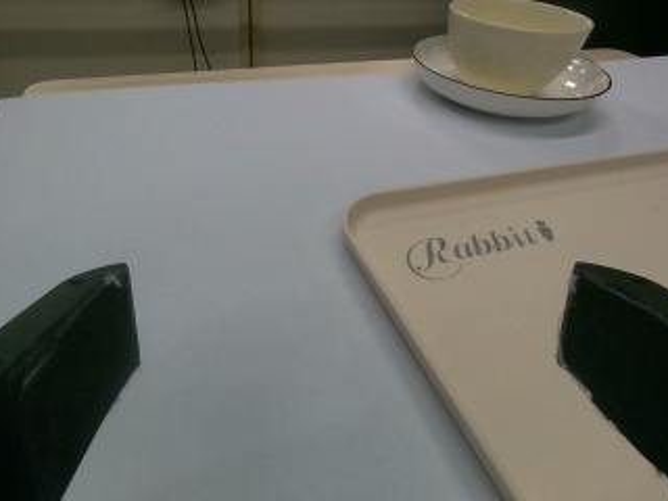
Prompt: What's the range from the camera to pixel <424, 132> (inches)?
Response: Around 15.1 inches.

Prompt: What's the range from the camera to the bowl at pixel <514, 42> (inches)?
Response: Around 14.8 inches.

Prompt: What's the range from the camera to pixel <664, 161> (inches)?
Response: Around 14.3 inches.

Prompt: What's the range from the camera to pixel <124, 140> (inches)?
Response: Around 13.1 inches.

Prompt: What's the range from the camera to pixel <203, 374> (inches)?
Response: Around 7.4 inches.

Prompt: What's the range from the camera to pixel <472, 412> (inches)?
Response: Around 7.3 inches.

